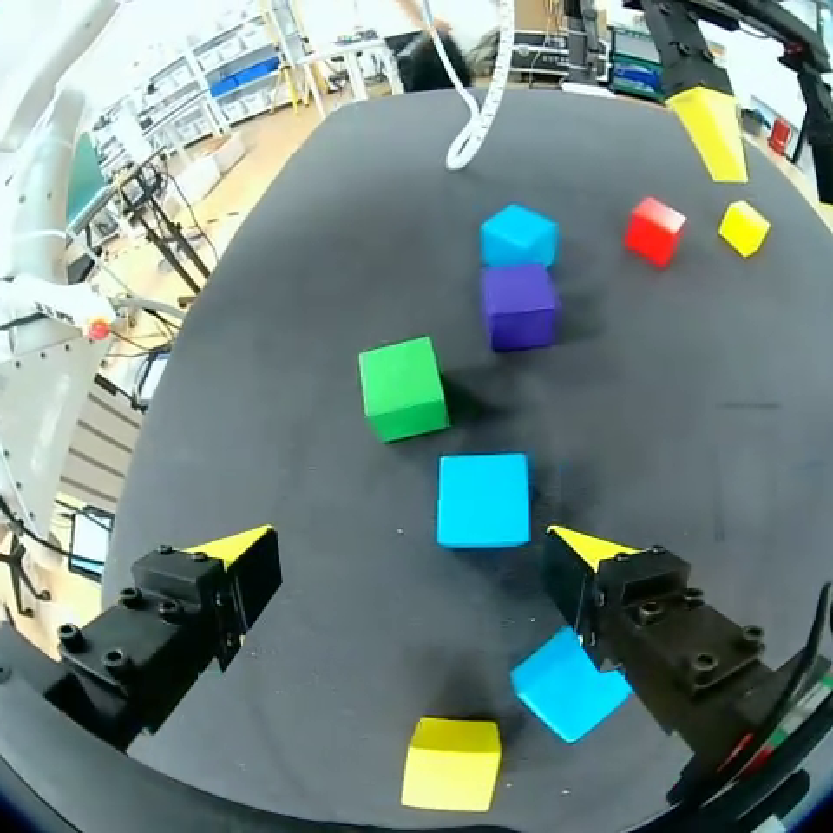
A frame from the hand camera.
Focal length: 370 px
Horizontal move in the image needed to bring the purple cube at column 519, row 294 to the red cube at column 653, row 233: right.
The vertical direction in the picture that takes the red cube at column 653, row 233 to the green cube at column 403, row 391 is down.
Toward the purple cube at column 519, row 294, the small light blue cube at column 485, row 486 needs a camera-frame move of 0.8 inches to the right, 2.9 inches up and 1.3 inches forward.
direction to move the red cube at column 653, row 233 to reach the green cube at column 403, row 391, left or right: left
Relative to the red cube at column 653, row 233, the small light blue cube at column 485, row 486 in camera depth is closer.
